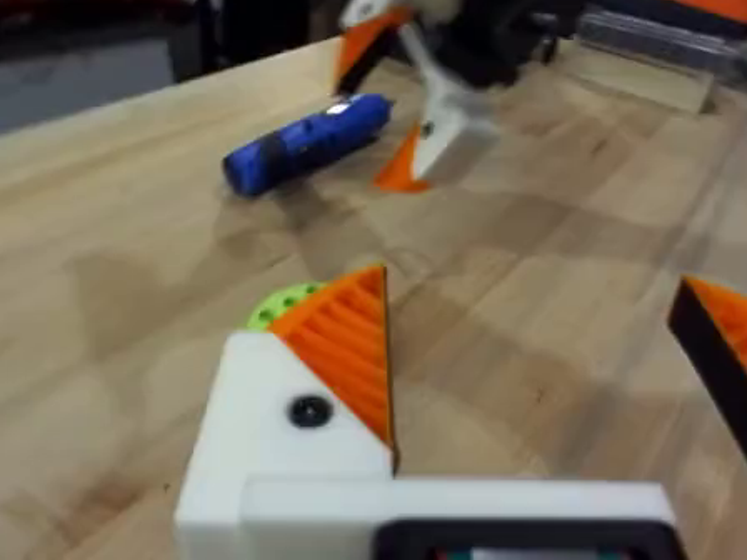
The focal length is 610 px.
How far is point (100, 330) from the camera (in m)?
0.382
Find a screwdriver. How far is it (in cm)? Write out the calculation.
Location: (305, 140)
Opposite edges: (299, 120), (320, 167)
Size in pixels = √((320 - 299)² + (167 - 120)²) = 51 px
Actual size ≈ 4.6 cm
Distance = focal length × actual size / size in pixels = 610 × 4.6 / 51 = 55.0 cm
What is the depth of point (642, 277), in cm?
48.8
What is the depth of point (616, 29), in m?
0.785
